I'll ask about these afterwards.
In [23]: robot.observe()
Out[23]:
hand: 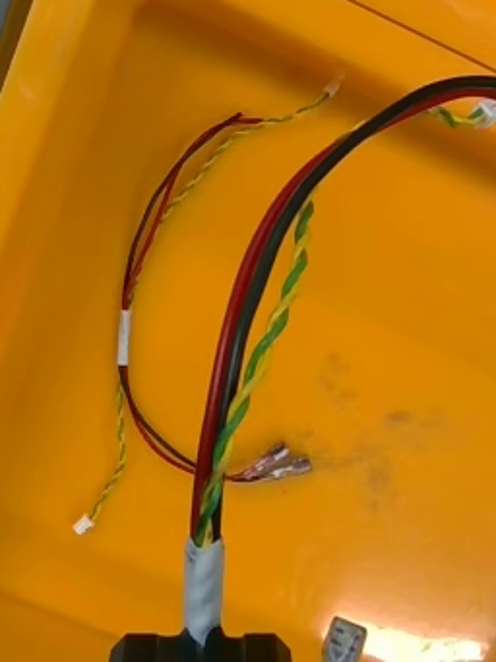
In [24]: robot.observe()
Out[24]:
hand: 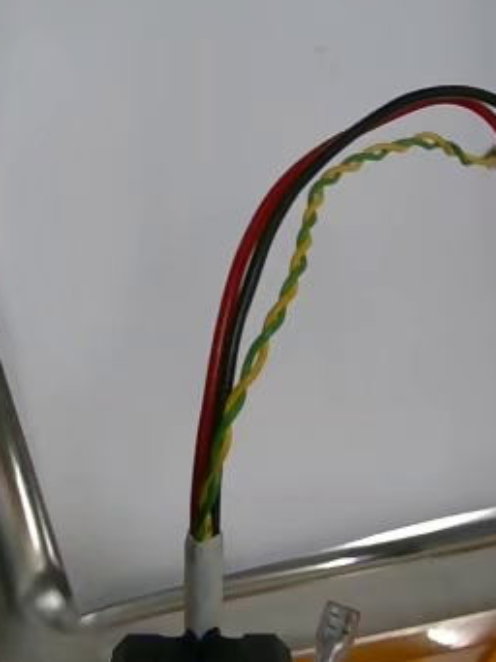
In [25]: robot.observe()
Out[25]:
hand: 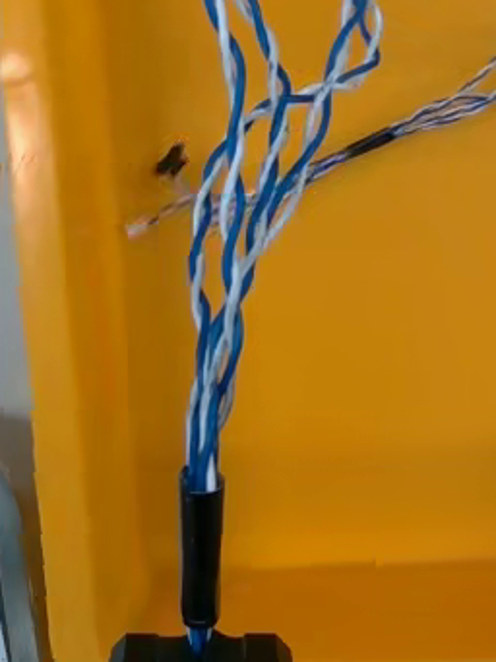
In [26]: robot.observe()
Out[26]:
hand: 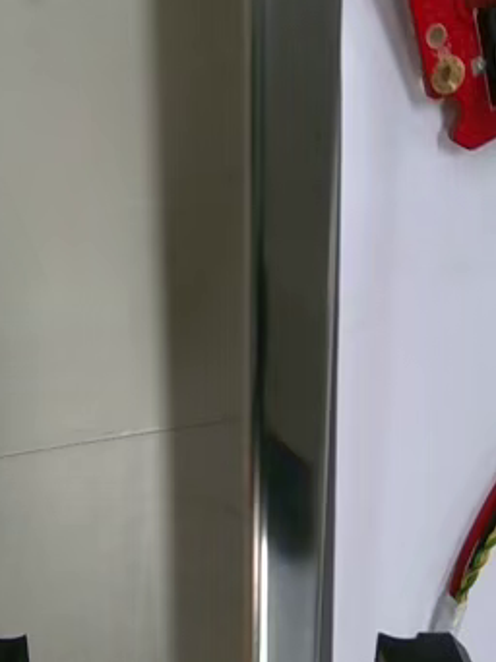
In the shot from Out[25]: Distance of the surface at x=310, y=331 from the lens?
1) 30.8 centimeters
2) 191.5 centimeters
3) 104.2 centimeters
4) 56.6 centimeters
1
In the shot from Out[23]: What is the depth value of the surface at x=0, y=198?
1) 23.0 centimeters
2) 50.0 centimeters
1
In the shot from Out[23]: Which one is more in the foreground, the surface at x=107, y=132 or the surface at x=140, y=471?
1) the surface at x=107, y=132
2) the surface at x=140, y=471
1
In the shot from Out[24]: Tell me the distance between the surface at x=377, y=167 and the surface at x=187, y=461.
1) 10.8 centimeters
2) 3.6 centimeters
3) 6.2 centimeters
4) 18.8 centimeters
1
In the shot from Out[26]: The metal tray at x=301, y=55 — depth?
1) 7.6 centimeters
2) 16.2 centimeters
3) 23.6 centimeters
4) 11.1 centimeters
4
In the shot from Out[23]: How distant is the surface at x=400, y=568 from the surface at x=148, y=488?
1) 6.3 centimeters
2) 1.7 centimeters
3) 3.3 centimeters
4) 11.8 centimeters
4
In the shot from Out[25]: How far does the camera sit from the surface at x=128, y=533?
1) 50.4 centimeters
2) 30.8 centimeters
2
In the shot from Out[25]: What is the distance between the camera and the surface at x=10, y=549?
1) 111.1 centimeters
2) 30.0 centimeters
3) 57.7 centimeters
2
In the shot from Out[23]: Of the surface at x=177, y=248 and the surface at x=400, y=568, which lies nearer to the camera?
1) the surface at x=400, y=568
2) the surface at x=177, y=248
2
